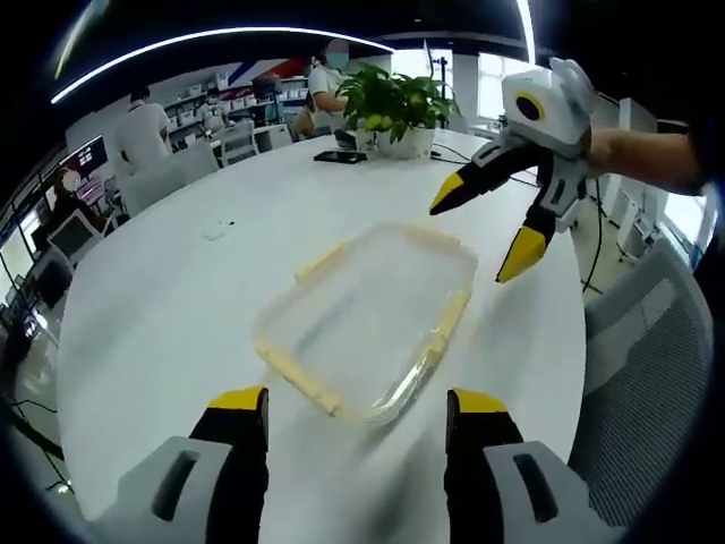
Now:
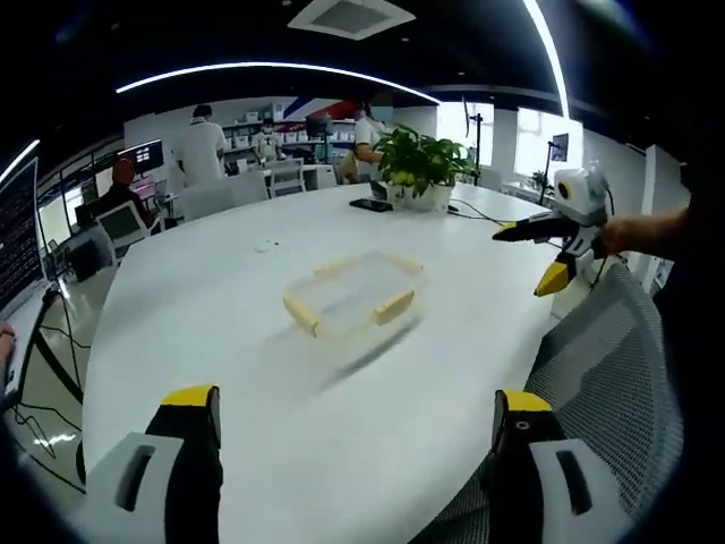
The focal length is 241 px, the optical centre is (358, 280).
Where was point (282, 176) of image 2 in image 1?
[233, 143]
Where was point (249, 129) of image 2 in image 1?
[194, 103]
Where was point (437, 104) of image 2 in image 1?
[391, 53]
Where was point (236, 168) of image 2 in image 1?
[184, 145]
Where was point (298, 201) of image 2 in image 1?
[252, 165]
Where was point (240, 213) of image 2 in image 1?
[188, 192]
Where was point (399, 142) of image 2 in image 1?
[367, 82]
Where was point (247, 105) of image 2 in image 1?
[189, 80]
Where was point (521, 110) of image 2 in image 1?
[482, 55]
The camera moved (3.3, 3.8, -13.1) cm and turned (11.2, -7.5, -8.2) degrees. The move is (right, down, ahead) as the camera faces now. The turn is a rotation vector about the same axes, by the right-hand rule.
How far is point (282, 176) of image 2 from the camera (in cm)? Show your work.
In image 1: (233, 143)
Lens distortion: too large to triangulate
Depth ≈ 300.2 cm
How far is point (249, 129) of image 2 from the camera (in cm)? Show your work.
In image 1: (194, 103)
Lens distortion: too large to triangulate
Depth ≈ 446.1 cm
